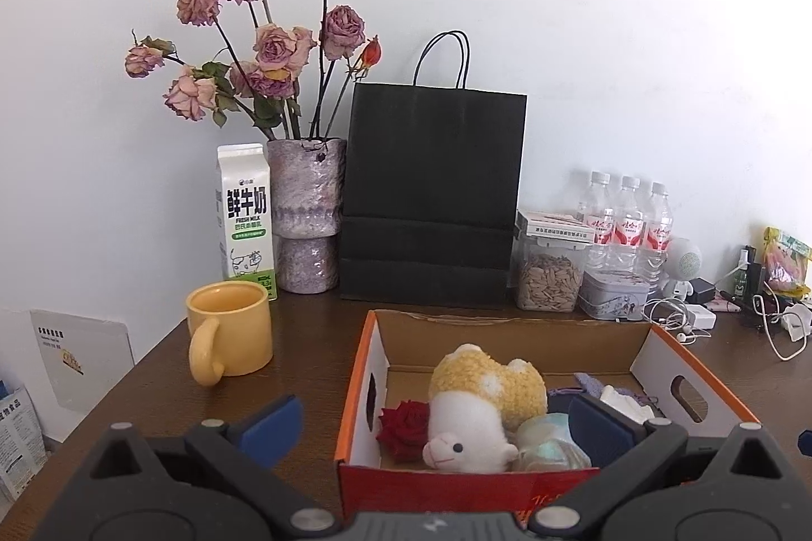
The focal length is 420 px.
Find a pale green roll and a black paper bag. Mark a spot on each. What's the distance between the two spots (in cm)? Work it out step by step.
Pale green roll: at (551, 444), depth ≈ 26.4 cm
Black paper bag: at (431, 189), depth ≈ 59.1 cm
Offset in the image plane ≈ 26.7 cm
Depth offset = 59.1 − 26.4 = 32.7 cm
Distance = √(offset in the image plane² + depth offset²) = √(26.7² + 32.7²) = 42.2 cm
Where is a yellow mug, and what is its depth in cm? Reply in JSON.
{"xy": [229, 329], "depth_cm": 38.5}
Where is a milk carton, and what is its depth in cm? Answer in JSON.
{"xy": [246, 217], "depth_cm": 53.9}
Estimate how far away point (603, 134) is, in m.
0.665
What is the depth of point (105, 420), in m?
0.299
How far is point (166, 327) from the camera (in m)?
0.777
